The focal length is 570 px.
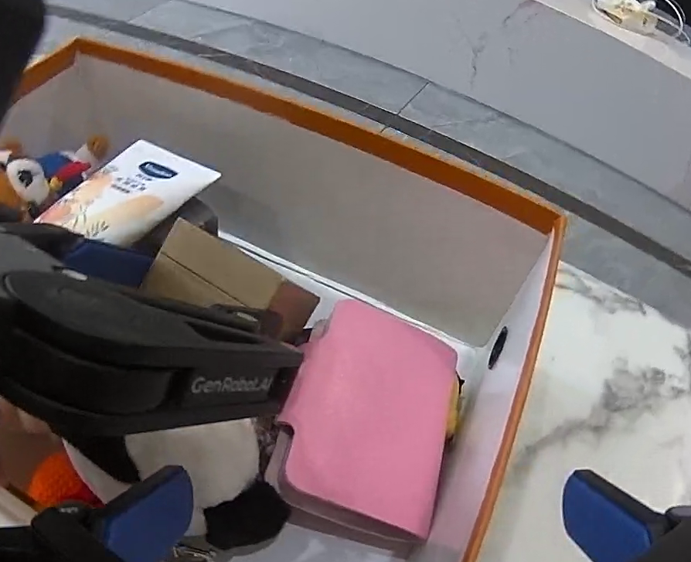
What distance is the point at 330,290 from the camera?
34.8 centimetres

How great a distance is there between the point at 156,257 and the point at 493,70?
1.195m

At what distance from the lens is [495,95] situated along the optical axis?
1.289 metres

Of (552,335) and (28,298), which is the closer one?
(28,298)

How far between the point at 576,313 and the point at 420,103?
100.1 centimetres

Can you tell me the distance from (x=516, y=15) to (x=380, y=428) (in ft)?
3.792

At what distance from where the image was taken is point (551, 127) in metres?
1.273

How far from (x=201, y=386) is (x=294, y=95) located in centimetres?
119.0

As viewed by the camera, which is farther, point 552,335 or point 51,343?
point 552,335

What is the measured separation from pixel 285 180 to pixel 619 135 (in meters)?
1.143

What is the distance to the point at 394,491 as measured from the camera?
0.766 ft

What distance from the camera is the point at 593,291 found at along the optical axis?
395 millimetres

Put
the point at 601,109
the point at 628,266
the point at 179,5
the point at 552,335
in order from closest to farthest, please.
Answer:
the point at 552,335, the point at 628,266, the point at 601,109, the point at 179,5

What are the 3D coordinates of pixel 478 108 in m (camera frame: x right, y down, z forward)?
(0.309, -0.415, 1.316)

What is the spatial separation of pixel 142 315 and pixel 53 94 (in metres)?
0.248

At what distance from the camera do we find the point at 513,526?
27.2 centimetres

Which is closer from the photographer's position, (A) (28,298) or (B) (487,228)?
(A) (28,298)

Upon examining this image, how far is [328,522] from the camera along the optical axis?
25.8 centimetres

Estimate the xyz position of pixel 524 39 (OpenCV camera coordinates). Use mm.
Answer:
(386, -543, 1166)

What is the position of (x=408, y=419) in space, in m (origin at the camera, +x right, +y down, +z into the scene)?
(0.028, 0.063, 0.257)

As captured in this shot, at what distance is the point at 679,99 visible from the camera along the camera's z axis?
1.070 m

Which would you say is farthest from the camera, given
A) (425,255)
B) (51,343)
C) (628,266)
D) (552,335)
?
(628,266)

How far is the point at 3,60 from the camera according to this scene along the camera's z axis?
7.2cm
